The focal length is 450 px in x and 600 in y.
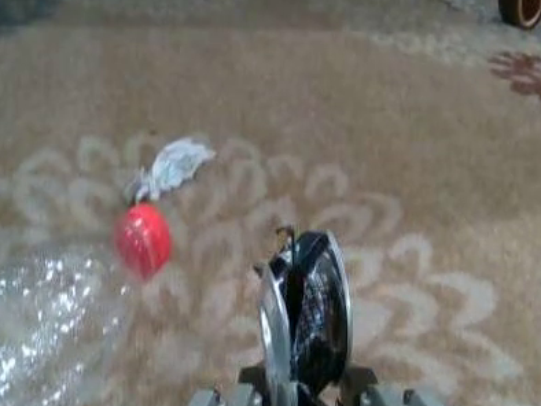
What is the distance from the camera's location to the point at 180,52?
0.564 meters

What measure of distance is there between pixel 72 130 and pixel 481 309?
357 millimetres

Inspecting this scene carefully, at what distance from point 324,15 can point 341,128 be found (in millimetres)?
326

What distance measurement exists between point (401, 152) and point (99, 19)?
42.5cm

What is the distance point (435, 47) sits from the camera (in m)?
0.699

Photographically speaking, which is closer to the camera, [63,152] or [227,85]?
[63,152]

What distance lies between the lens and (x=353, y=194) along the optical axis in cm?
38.3

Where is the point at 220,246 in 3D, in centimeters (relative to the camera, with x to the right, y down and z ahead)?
(-3.5, 2.3, 31.8)

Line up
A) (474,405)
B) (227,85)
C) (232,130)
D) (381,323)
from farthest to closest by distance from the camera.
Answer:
(227,85)
(232,130)
(381,323)
(474,405)

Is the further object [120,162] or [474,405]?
[120,162]

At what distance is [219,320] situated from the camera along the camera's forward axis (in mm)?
270

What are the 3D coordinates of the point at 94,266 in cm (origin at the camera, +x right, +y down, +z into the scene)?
(-8.8, 2.4, 22.3)

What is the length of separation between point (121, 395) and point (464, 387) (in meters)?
0.194

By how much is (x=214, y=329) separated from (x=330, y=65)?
0.399 m

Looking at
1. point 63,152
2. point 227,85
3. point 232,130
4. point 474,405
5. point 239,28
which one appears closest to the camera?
point 474,405

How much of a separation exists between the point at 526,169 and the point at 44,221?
0.448 metres

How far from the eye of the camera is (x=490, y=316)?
29.6 cm

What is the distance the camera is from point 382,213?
368 millimetres

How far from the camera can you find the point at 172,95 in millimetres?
480

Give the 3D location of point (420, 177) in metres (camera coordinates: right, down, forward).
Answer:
(0.143, -0.018, 0.416)

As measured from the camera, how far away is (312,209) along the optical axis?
14.22 inches

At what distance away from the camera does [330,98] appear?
20.43 inches

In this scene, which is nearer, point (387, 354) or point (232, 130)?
point (387, 354)
